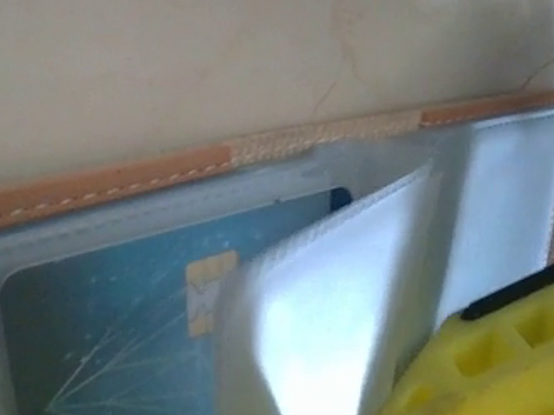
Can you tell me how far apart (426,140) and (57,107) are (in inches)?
2.53

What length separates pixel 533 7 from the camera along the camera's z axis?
5.50 inches

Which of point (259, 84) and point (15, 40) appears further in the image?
point (259, 84)

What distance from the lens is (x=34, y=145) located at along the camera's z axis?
77 mm

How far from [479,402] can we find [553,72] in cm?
8.0

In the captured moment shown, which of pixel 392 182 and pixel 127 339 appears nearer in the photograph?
pixel 127 339

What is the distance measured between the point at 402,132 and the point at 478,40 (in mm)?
27

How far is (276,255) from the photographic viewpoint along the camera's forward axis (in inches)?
3.64

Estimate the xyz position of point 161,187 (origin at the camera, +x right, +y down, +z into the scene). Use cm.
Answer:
(-1.5, -0.3, 8.5)

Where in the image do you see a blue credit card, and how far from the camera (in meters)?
(120, 379), 0.082 meters

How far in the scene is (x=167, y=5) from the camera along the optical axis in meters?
0.084

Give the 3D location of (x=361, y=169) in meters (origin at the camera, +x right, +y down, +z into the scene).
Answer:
(0.013, -0.006, 0.105)

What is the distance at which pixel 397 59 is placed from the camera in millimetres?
116

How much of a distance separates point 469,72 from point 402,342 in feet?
0.177

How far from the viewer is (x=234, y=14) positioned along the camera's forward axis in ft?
0.299

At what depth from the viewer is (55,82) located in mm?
77

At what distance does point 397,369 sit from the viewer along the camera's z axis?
12.5cm

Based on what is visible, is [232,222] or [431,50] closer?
[232,222]
